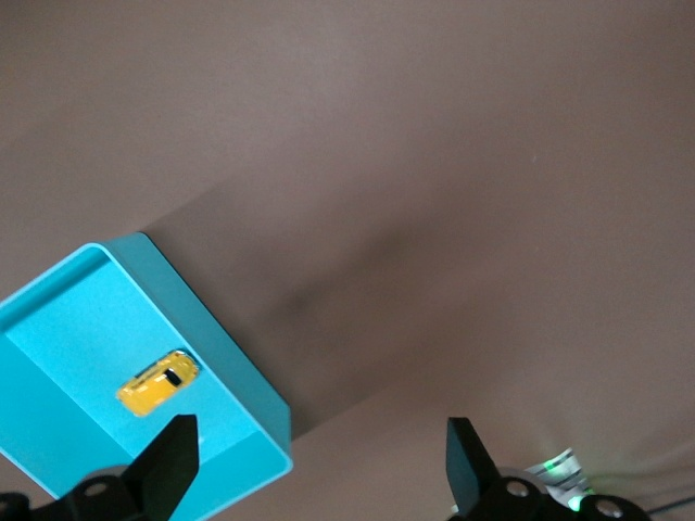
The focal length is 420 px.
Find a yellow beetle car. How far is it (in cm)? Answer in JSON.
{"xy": [158, 382], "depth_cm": 50.2}
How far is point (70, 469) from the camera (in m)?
0.482
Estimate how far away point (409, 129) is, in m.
0.462
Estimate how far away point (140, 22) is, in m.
0.415
